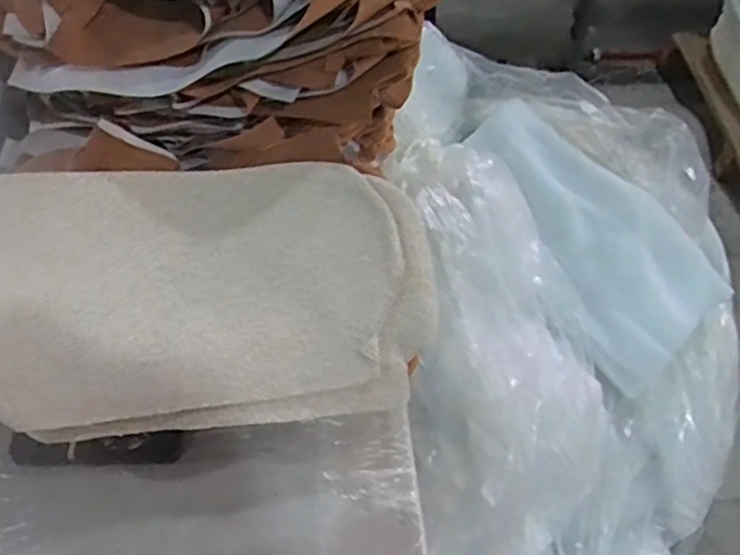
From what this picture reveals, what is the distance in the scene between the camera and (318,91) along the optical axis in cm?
71.0

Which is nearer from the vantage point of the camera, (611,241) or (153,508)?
(153,508)

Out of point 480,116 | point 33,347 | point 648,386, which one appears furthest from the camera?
point 480,116

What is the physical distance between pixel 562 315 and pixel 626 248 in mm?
213

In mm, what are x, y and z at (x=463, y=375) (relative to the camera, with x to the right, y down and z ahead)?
(110, 117, 793)

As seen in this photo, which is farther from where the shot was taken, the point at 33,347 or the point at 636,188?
the point at 636,188

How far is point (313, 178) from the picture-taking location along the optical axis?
700mm

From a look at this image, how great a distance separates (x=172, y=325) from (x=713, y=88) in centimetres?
194.8

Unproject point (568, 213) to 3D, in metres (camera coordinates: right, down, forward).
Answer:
(0.336, -0.109, 1.147)

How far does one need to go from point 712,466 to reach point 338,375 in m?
0.73

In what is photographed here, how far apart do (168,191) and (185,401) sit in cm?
23.2

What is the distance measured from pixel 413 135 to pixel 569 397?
1.457ft

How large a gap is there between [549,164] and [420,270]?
25.13 inches

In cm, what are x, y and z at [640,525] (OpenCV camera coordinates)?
(39.1, 35.8, 98.3)

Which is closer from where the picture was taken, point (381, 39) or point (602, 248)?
point (381, 39)

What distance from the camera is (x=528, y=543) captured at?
855mm

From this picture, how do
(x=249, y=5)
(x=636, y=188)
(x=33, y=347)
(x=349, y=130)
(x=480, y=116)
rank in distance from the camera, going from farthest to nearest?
(x=480, y=116) → (x=636, y=188) → (x=349, y=130) → (x=249, y=5) → (x=33, y=347)

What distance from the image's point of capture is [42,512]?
1.970ft

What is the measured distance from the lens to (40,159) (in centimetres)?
67.4

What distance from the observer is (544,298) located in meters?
0.93

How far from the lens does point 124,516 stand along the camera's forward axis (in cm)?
60.3

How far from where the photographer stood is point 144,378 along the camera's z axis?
579mm

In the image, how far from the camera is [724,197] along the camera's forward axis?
1779 mm
